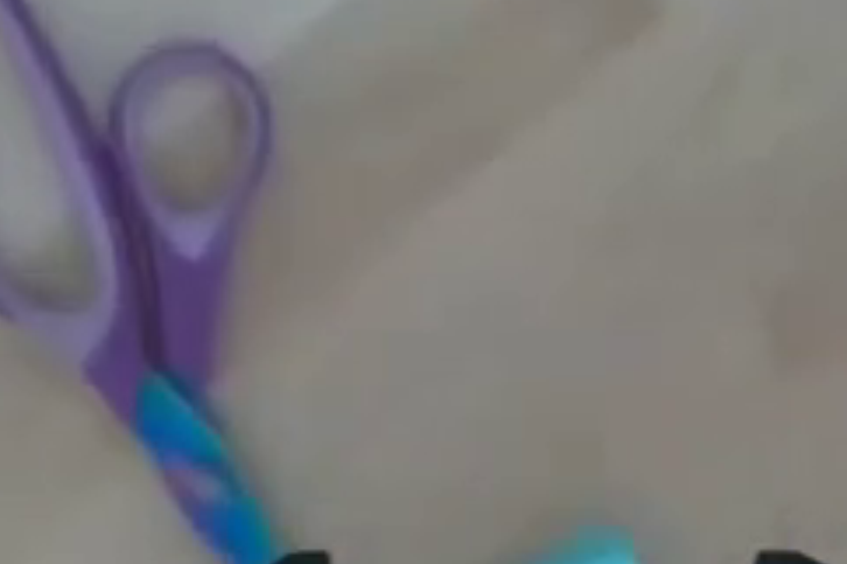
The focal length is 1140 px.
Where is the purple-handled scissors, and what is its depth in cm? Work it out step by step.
Location: (138, 341)
Edge pixels: (21, 327), (268, 103)
Size in the image = sqrt((268 - 21)^2 + (327 - 103)^2) = 333 px
True size: about 7.1 cm
Depth = focal length * true size / size in the image = 1140 * 7.1 / 333 = 24.3 cm
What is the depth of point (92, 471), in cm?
25.6
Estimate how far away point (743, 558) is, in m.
0.302
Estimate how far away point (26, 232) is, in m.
0.243
